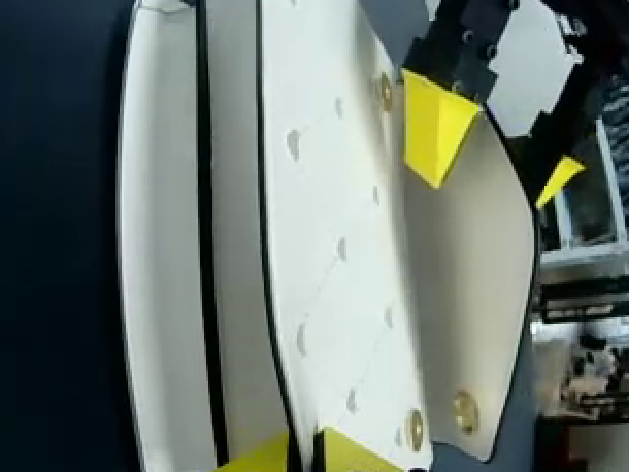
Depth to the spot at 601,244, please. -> approx. 83.0 inches
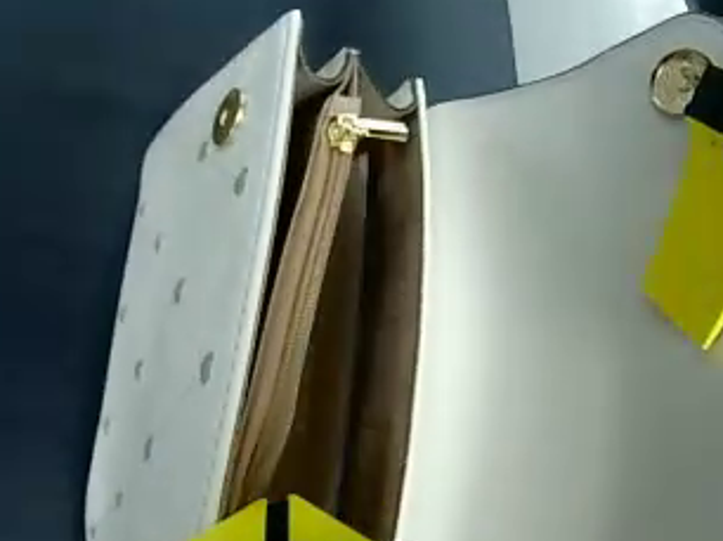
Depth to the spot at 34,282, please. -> approx. 7.0 inches
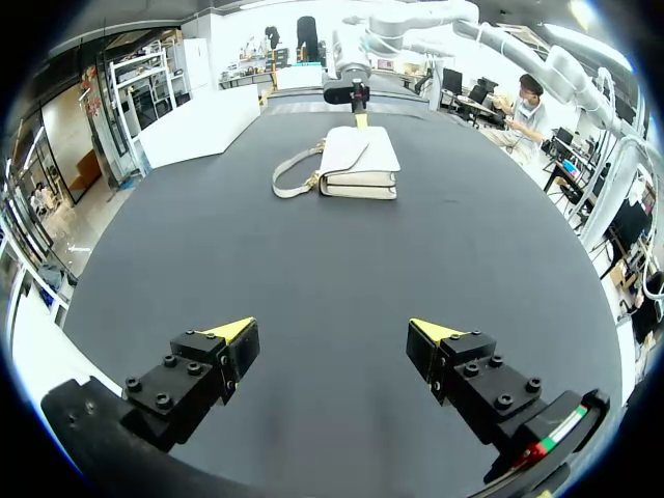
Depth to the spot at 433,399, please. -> approx. 6.8 inches
